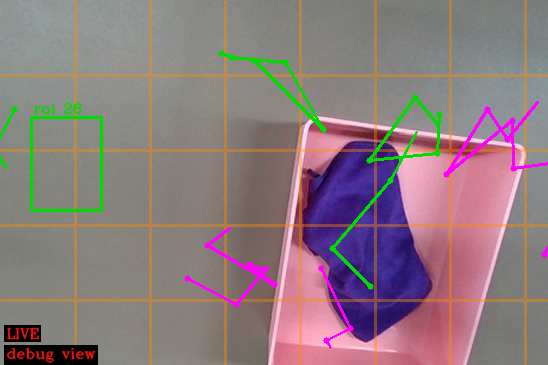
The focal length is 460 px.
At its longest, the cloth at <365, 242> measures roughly 249mm.
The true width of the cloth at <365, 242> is 130mm.
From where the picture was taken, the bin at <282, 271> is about 535mm away.
